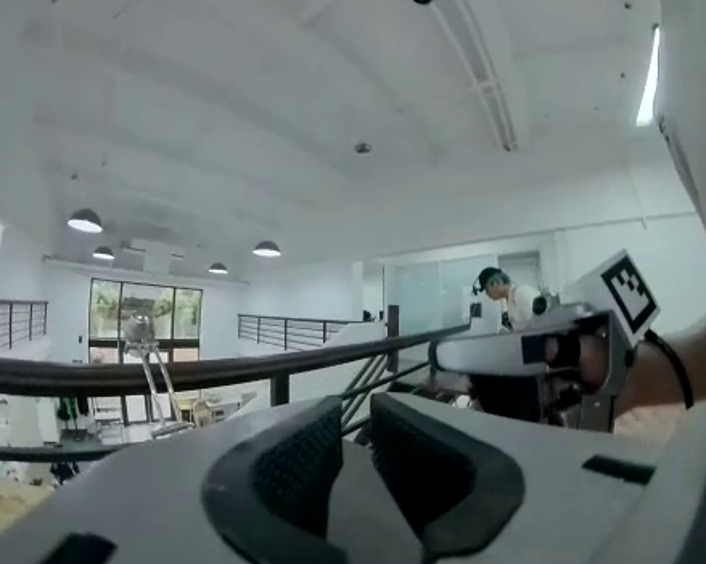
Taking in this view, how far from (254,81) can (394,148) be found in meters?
2.346

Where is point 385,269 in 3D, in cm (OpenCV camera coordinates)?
(86.2, -34.5, 645.6)

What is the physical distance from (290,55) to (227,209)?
14.223ft

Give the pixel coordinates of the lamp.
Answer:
(148,367)

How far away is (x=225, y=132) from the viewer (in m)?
3.158

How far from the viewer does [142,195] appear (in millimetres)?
4267

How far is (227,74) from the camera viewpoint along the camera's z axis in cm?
214.8

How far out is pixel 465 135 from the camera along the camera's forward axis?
3.201m

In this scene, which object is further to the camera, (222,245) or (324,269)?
(222,245)

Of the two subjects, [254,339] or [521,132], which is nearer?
[521,132]

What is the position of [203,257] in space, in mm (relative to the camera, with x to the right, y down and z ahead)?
(-4734, -751, 6958)

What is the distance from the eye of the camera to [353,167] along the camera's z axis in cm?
429.8

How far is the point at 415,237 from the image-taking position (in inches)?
159.78

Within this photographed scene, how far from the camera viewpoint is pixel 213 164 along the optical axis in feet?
12.745

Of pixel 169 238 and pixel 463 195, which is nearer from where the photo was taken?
pixel 463 195

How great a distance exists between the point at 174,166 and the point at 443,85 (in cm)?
467.3

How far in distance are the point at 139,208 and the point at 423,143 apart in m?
6.465

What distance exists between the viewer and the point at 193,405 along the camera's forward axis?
6.414m
